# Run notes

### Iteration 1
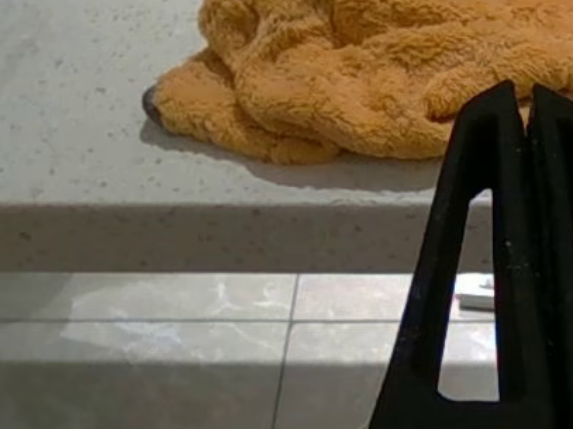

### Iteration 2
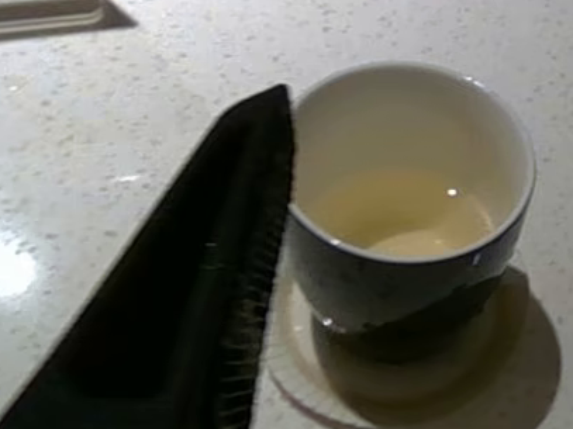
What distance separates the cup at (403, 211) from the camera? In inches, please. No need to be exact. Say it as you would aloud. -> fifteen inches
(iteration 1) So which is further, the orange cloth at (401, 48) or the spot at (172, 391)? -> the spot at (172, 391)
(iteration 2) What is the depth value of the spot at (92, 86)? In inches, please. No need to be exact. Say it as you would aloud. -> nineteen inches
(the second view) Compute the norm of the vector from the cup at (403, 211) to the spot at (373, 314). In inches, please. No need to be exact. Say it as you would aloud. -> three inches
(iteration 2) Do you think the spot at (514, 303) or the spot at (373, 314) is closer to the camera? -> the spot at (373, 314)
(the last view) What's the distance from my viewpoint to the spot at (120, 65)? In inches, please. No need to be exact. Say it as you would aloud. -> nineteen inches
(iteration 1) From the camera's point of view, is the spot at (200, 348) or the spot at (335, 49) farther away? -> the spot at (200, 348)
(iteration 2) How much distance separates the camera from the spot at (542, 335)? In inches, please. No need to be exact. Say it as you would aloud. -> fifteen inches
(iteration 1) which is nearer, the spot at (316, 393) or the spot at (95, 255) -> the spot at (95, 255)
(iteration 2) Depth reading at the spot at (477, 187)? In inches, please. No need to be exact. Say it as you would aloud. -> fourteen inches
